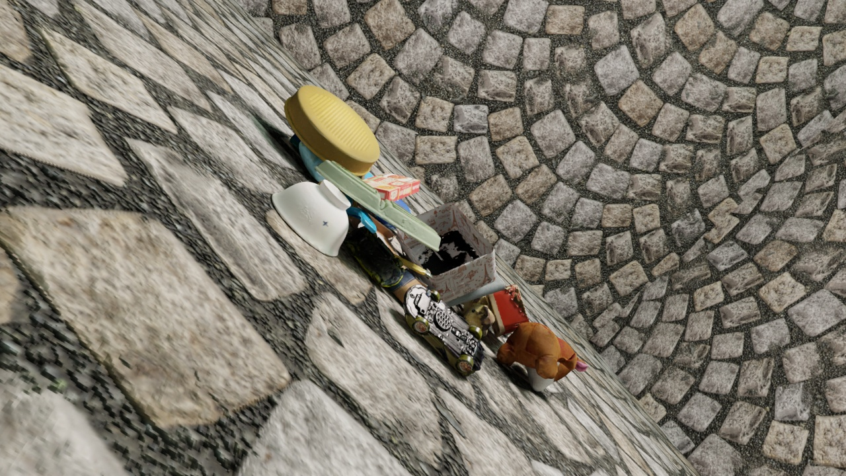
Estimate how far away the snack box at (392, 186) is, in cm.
115.8
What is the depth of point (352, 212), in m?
0.89
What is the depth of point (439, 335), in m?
0.83
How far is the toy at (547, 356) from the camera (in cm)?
116.4
